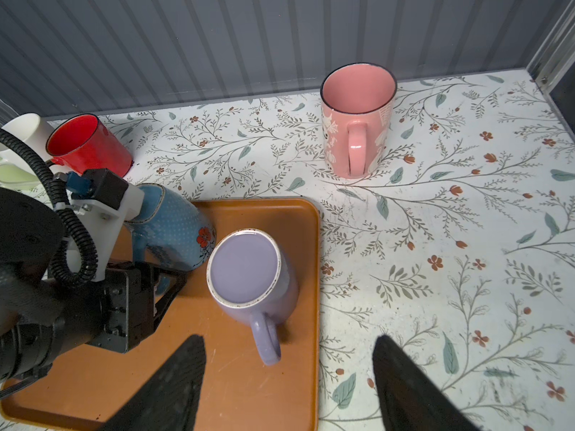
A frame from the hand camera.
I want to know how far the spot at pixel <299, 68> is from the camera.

47.0 centimetres

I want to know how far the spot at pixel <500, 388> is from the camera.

22.7 centimetres

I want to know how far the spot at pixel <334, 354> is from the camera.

26.3 centimetres

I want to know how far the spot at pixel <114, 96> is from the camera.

57.0 centimetres

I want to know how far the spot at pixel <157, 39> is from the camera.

45.0 centimetres

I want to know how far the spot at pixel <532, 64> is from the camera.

41.9 centimetres

